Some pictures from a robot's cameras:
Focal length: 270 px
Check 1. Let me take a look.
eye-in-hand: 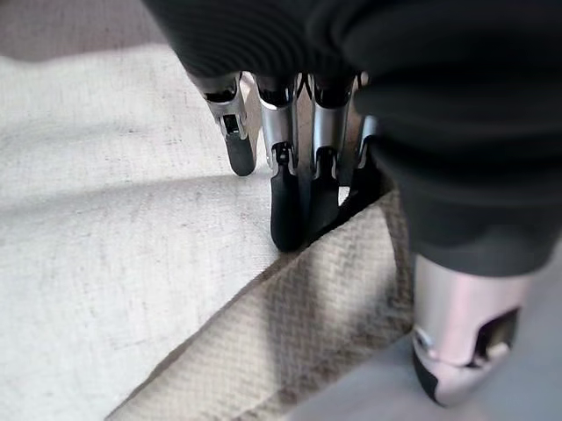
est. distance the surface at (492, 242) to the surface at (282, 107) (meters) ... 0.09
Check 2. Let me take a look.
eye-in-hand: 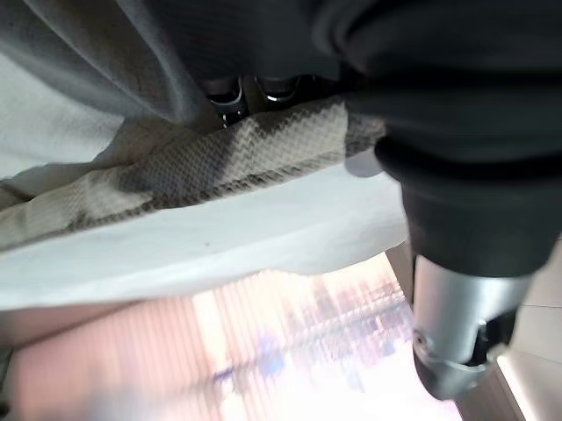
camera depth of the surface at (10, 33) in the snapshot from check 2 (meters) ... 0.08
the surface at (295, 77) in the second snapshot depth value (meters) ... 0.09
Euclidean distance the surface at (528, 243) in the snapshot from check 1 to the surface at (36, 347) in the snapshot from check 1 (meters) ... 0.20
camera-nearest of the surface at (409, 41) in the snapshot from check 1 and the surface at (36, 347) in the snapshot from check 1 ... surface at (409, 41) in the snapshot from check 1
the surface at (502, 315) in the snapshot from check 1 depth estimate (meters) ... 0.07
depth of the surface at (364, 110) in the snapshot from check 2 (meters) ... 0.07
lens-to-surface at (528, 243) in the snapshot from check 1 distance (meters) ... 0.06
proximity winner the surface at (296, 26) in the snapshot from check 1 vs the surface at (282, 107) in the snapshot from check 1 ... surface at (296, 26) in the snapshot from check 1
